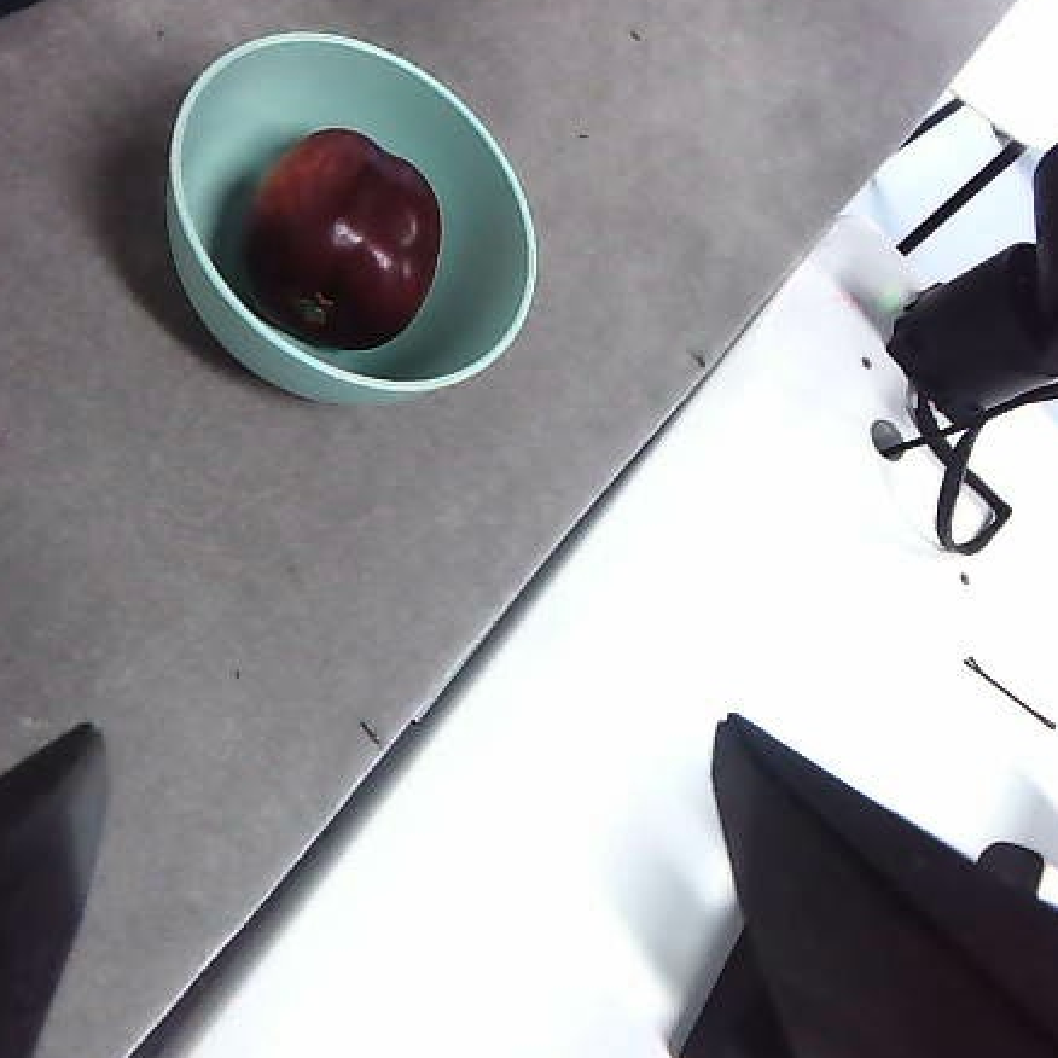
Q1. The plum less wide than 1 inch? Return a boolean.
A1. false

